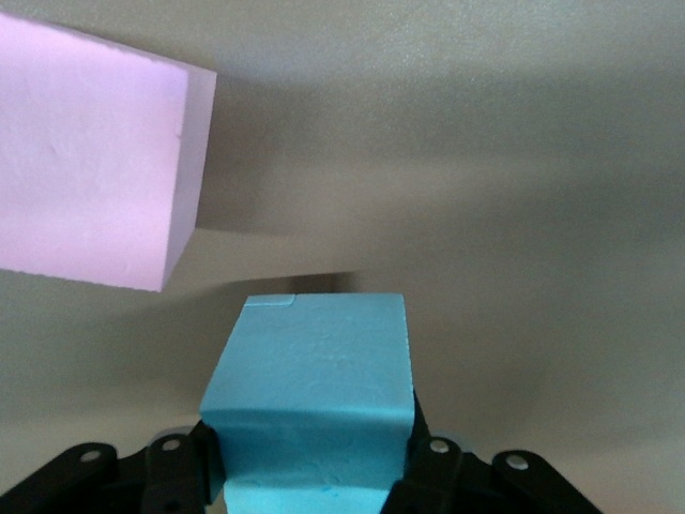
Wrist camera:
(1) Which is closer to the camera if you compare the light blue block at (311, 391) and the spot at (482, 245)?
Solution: the light blue block at (311, 391)
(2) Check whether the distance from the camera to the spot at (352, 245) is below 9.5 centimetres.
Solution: no
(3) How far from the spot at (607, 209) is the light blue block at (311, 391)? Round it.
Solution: 17 centimetres
